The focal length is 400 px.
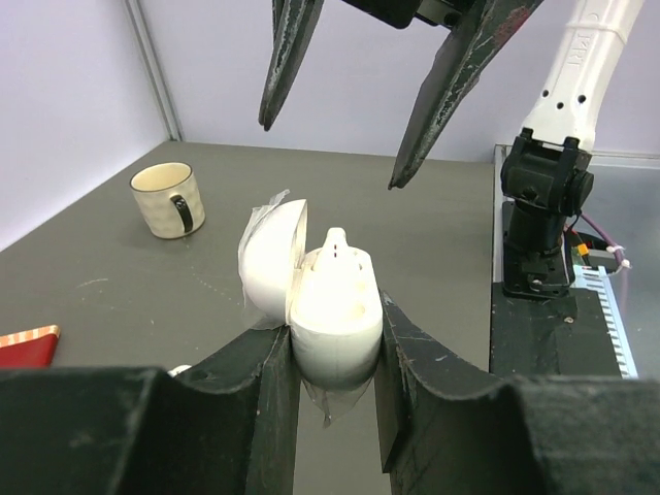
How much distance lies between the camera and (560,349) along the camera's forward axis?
0.397 meters

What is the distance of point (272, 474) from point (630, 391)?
6.6cm

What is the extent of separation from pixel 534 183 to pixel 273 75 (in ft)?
1.252

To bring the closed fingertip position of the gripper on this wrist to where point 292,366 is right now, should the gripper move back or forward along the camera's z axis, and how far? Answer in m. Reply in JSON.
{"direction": "back", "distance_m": 0.045}

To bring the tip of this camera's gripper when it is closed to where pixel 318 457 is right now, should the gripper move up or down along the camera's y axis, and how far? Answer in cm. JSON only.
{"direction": "down", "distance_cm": 15.7}

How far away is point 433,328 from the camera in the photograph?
17.20 inches

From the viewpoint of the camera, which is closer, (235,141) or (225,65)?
(225,65)

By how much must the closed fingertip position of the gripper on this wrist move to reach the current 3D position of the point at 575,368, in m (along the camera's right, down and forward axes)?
(0.227, 0.095, 0.229)

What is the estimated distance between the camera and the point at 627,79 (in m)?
0.641

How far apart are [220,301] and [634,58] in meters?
0.719

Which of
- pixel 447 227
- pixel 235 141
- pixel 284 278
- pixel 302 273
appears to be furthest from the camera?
pixel 235 141

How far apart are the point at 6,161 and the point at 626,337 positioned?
0.879 metres

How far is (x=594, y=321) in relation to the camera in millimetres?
420

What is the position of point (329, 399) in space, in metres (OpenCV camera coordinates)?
(-0.002, 0.041, 0.109)

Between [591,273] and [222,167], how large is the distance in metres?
0.641

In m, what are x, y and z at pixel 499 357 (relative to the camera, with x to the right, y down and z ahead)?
(0.164, 0.109, 0.399)

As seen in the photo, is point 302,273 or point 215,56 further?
point 215,56

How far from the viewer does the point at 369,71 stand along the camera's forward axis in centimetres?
74.8

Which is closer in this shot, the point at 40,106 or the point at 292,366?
the point at 292,366

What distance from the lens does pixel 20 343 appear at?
44.0 cm

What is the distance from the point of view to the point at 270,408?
0.243 ft

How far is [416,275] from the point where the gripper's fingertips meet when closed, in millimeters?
370

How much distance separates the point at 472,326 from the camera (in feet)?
1.429

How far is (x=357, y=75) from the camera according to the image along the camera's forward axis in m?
0.759

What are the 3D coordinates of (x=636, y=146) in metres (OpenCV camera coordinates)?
(0.526, -0.176, 0.694)

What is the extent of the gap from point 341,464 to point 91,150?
74.8 cm

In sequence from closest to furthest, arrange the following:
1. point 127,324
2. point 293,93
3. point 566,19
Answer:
point 127,324 → point 566,19 → point 293,93
